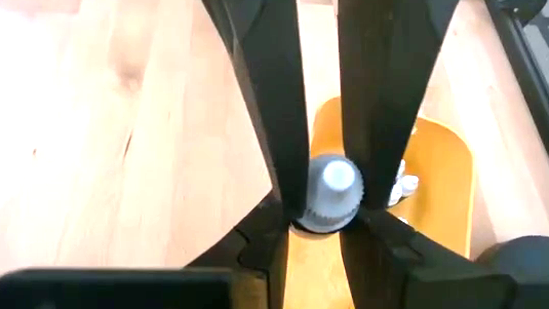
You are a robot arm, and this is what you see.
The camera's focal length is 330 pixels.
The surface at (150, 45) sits 40.2 centimetres from the camera.
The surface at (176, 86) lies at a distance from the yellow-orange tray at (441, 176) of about 29.3 centimetres.
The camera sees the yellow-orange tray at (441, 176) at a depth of 30.6 centimetres.
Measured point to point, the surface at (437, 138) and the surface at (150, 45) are 33.7 centimetres apart.
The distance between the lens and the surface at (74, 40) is 39.4 centimetres.
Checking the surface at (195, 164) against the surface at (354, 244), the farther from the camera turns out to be the surface at (195, 164).
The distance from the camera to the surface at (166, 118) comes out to 36.0 centimetres.
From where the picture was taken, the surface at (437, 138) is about 30.2 centimetres away.
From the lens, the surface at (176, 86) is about 37.9 centimetres away.
